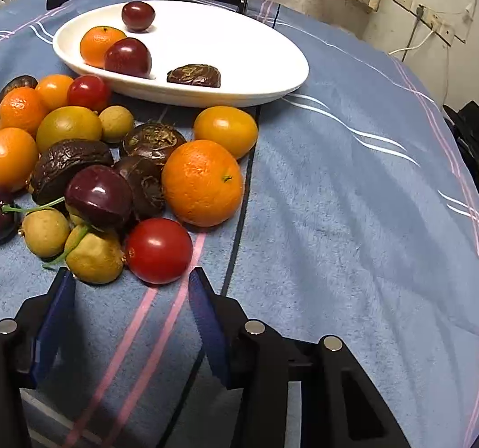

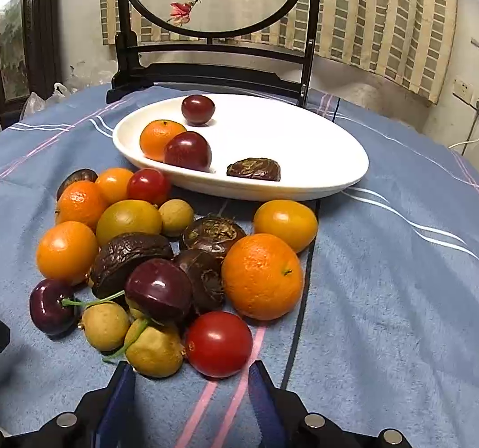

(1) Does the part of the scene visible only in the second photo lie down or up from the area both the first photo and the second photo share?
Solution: up
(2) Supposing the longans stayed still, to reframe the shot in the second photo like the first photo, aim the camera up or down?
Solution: down
